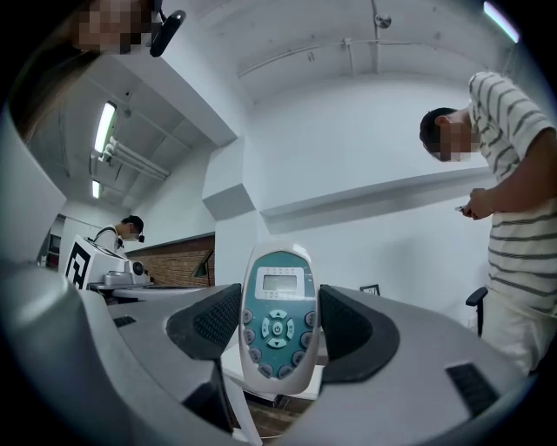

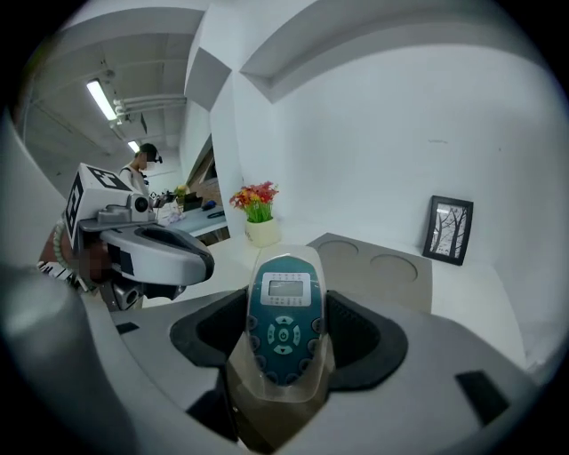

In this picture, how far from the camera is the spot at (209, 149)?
It's about 120.7 cm away.
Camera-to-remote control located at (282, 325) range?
7.1 cm, roughly.
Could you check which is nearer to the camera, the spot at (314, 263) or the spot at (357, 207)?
The spot at (314, 263) sits closer.
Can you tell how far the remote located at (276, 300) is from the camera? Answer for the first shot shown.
Maybe 8.2 cm.
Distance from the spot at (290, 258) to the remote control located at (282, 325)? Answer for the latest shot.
Roughly 4.6 cm in a straight line.
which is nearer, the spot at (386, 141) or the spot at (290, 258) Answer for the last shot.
The closer one is the spot at (290, 258).
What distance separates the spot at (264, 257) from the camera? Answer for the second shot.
Somewhere near 10.2 cm.
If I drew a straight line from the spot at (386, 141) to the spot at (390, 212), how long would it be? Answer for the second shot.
That's roughly 19.9 cm.
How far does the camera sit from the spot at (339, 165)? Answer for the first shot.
77.2 cm.
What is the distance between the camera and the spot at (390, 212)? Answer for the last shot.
Close to 33.1 cm.
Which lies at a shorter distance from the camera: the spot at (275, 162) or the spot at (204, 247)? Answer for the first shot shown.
The spot at (275, 162) sits closer.
